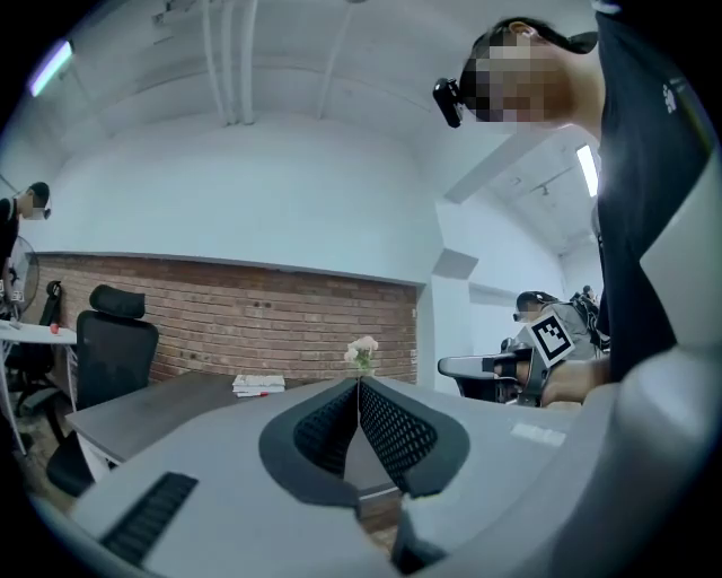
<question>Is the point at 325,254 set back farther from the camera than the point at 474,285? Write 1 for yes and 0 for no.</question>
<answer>0</answer>
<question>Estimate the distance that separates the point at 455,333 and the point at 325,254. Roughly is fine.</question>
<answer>Roughly 107 centimeters</answer>
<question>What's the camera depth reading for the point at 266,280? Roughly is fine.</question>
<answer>Roughly 100 centimeters</answer>
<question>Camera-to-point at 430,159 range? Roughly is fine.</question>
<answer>Roughly 138 centimeters</answer>
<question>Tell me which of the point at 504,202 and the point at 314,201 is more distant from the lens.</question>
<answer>The point at 504,202</answer>
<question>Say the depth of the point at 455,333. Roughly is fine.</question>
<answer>Roughly 114 centimeters</answer>
